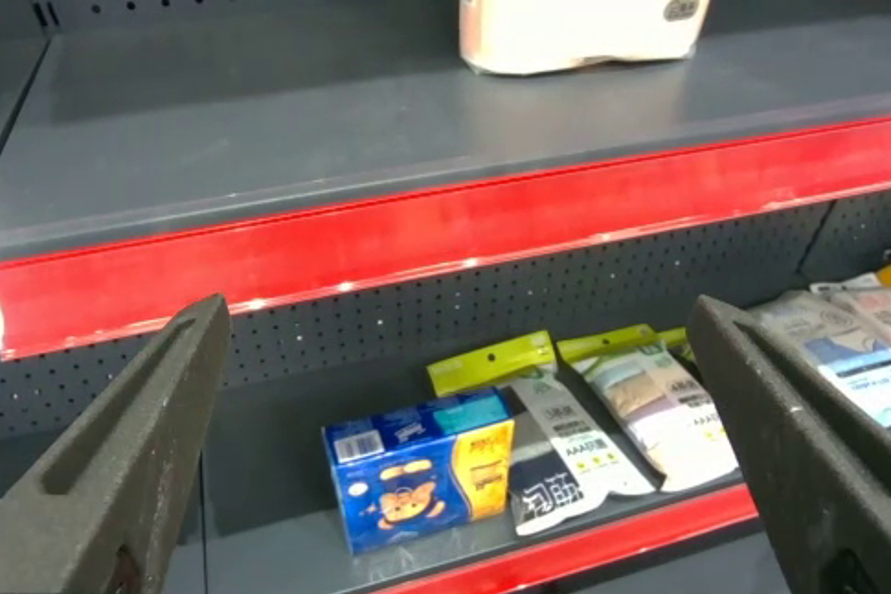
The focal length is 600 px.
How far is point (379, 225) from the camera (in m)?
0.274
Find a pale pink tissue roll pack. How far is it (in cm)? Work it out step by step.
Location: (526, 37)
Edges: (462, 37), (697, 37)
Apparent span = 697 - 462 = 235 px
Real span ≈ 15.0 cm
Distance = focal length · real span / apparent span = 600 · 15.0 / 235 = 38.3 cm
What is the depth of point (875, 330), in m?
0.735
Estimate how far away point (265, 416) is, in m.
0.719
